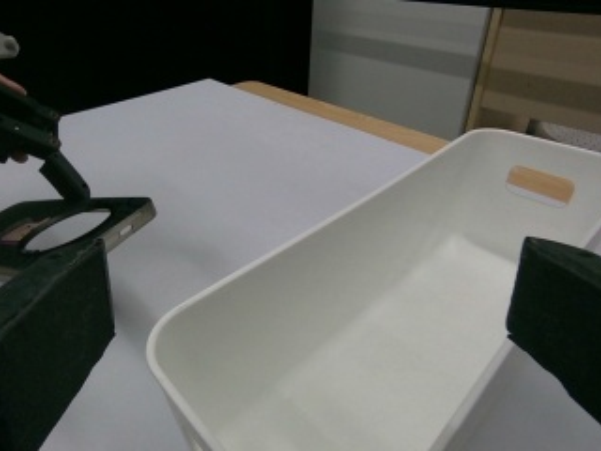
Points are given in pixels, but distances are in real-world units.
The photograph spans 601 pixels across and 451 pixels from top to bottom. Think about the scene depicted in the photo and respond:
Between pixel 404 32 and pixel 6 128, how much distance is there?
1529 millimetres

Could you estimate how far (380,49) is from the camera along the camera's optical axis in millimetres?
1602

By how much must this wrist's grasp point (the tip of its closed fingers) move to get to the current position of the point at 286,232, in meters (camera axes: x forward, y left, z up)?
(0.242, 0.014, 0.001)

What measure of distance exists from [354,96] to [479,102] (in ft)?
1.711

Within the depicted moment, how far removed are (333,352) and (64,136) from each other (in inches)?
19.40

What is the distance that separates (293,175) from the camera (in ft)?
1.442

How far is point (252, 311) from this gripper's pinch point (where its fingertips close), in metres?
0.082

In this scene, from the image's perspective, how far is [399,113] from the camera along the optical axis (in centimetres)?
166.5

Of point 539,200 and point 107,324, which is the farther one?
point 539,200

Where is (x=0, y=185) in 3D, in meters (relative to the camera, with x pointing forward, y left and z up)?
(0.424, 0.330, 0.045)

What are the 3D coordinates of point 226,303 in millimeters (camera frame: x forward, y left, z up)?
(169, 31, -33)

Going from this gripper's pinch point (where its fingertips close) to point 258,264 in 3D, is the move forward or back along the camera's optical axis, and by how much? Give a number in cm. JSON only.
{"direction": "forward", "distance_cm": 6.2}

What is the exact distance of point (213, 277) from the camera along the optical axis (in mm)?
306

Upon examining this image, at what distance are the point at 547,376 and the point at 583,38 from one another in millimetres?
1314

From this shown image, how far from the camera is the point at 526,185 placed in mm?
437

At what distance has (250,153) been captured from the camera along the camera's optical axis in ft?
1.601

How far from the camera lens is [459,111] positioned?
150.9 cm

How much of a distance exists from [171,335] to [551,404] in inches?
7.98

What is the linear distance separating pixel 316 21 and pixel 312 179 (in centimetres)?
154.5

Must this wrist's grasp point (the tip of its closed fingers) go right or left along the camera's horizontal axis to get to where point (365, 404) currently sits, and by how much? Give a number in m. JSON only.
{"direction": "right", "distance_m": 0.033}

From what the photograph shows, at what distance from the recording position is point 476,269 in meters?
0.313

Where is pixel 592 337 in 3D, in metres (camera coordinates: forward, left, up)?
(0.075, -0.051, -0.020)

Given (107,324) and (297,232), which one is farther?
(297,232)

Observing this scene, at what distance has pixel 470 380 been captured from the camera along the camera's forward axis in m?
0.235

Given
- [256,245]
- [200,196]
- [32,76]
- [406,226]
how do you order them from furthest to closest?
[32,76] > [200,196] > [256,245] > [406,226]

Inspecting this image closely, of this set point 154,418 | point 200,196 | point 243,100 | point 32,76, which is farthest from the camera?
point 32,76

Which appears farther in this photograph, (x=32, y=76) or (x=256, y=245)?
(x=32, y=76)
